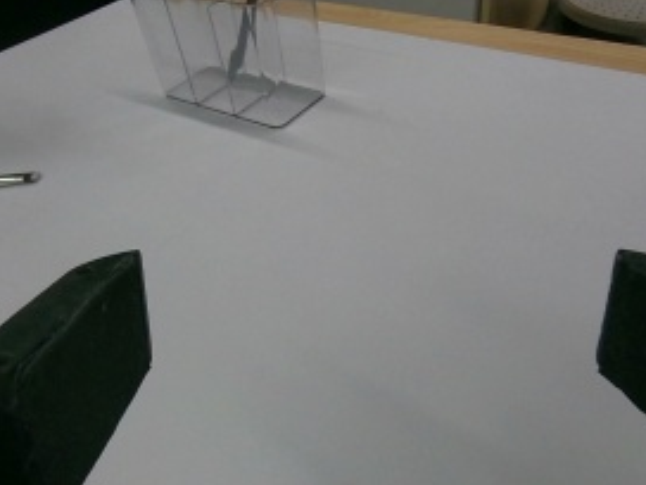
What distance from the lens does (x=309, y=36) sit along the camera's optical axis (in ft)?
1.146

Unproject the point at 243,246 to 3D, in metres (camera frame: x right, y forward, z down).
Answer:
(-0.043, 0.280, 0.002)

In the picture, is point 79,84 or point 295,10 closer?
point 295,10

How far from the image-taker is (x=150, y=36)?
0.382 m

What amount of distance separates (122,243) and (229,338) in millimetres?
102

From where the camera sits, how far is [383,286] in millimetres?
248

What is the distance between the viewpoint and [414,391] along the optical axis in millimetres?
206

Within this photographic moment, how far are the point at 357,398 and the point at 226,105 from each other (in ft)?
0.829

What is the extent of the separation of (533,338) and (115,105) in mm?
363

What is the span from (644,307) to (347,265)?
0.178 meters

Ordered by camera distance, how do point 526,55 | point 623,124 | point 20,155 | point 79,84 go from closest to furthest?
1. point 623,124
2. point 20,155
3. point 526,55
4. point 79,84

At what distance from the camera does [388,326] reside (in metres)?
0.231

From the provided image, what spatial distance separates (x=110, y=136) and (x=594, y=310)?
1.106 ft

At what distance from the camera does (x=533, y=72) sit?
385 mm

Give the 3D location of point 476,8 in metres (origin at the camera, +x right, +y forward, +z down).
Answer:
(0.427, 1.424, -0.652)

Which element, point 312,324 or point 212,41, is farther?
point 212,41

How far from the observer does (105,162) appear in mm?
358

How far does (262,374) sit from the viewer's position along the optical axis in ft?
0.722

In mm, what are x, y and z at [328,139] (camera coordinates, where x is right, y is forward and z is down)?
(4, 348, -70)

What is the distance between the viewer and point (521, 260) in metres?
0.251

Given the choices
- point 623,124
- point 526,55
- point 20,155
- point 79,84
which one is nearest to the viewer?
point 623,124

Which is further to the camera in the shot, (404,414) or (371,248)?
(371,248)

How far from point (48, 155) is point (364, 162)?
0.230 metres
